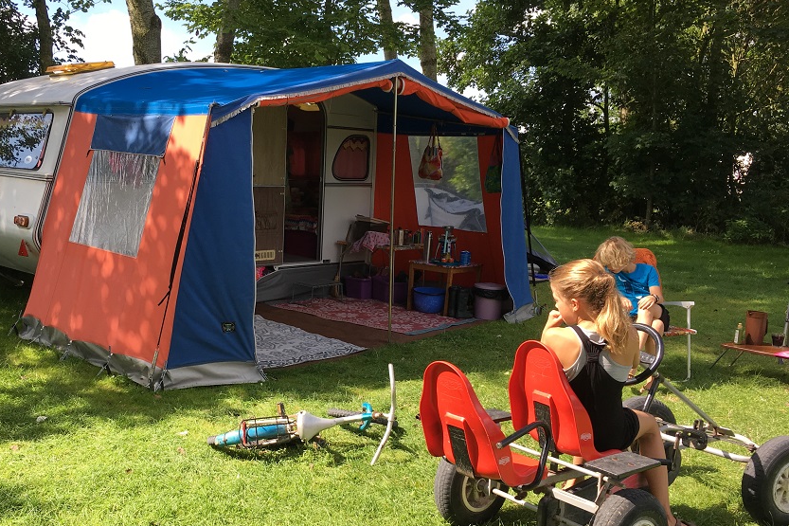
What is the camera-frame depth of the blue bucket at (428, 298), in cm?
824.2
